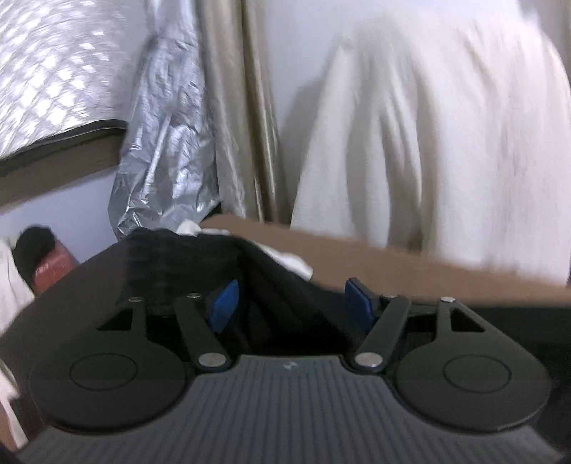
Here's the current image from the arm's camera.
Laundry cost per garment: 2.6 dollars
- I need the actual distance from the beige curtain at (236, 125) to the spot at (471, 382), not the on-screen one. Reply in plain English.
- I get 1107 mm.
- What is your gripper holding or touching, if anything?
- The gripper's dark fingers appear to be touching or gripping a piece of black fabric.
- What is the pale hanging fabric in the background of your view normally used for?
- It looks like a curtain, which is normally used to cover a window or screen off an area.
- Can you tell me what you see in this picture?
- Two dark gripper fingers reach toward black fabric on a brown surface, with pale curtain-like cloth and a shiny silvery sheet hanging behind.
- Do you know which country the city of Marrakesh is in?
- Marrakesh is in Morocco.
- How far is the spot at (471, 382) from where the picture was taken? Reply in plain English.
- The spot at (471, 382) sits about 47 mm away.
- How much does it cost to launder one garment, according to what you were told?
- 2.6 dollars
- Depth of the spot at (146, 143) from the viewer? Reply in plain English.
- Somewhere near 883 mm.
